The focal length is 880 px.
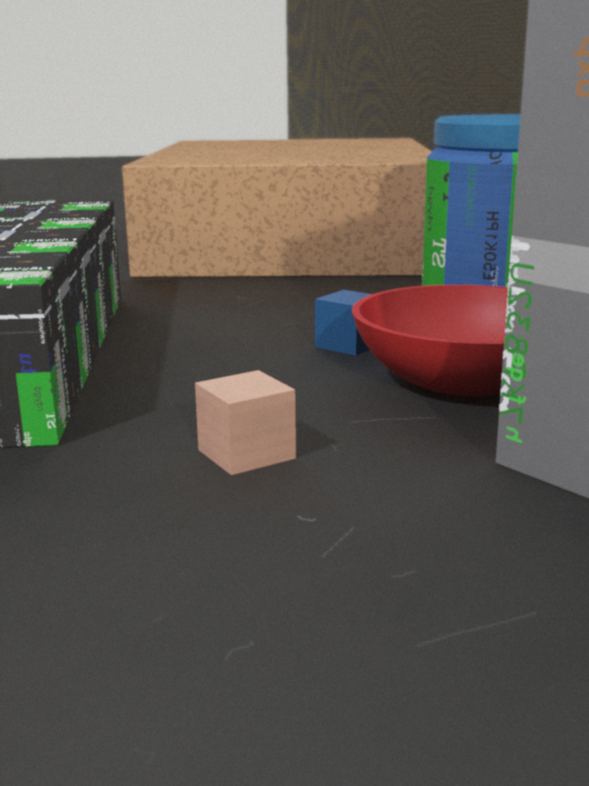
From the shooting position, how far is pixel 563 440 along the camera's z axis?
0.273m

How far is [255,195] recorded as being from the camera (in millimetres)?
563

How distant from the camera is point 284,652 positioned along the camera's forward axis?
201 millimetres

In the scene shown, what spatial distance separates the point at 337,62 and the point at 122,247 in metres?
4.941

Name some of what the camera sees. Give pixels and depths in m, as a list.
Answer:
- cube (338, 323): 0.417 m
- bowl (442, 321): 0.411 m

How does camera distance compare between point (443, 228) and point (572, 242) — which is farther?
point (443, 228)

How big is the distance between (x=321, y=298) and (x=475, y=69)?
4421mm

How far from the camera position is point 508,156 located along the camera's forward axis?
1.402 ft

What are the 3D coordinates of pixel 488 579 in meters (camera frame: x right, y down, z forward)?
(0.051, 0.049, 0.229)

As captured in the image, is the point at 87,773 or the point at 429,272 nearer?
the point at 87,773

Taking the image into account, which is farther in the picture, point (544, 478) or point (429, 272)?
point (429, 272)

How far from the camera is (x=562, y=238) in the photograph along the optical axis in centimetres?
25.7

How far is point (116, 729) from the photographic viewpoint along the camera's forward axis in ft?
0.583

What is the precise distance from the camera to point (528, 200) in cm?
26.4

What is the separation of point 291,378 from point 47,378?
115 mm

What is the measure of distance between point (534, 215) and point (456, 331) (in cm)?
14.8

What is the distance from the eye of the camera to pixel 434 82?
4685 millimetres

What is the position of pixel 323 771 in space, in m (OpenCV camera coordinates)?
(0.005, 0.071, 0.166)
